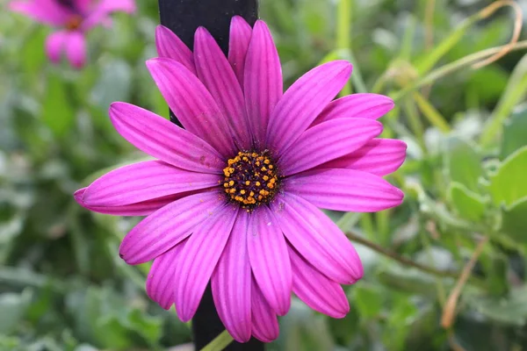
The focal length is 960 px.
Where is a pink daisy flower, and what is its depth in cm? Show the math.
Location: (249, 180)
Endpoints: (243, 340), (256, 22)
Size in pixels = √((256 - 243)² + (340 - 22)²) = 318 px
Actual size ≈ 6.2 cm
Depth = focal length × actual size / size in pixels = 960 × 6.2 / 318 = 18.7 cm
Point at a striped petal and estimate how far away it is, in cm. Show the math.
Location: (234, 282)
Endpoints: (234, 337), (242, 211)
Size in pixels = √((242 - 234)² + (337 - 211)²) = 126 px
Actual size ≈ 2.4 cm
Depth = focal length × actual size / size in pixels = 960 × 2.4 / 126 = 18.3 cm
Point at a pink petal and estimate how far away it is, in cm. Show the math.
Location: (144, 183)
Endpoints: (84, 194), (220, 176)
Size in pixels = √((220 - 84)² + (194 - 176)²) = 137 px
Actual size ≈ 2.6 cm
Depth = focal length × actual size / size in pixels = 960 × 2.6 / 137 = 18.2 cm
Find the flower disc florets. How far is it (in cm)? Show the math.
Location: (250, 178)
Endpoints: (241, 206), (258, 153)
Size in pixels = √((258 - 241)² + (206 - 153)²) = 56 px
Actual size ≈ 1.2 cm
Depth = focal length × actual size / size in pixels = 960 × 1.2 / 56 = 20.6 cm
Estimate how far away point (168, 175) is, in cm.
19.0
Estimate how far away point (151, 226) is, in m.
0.186
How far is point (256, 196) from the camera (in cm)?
19.8
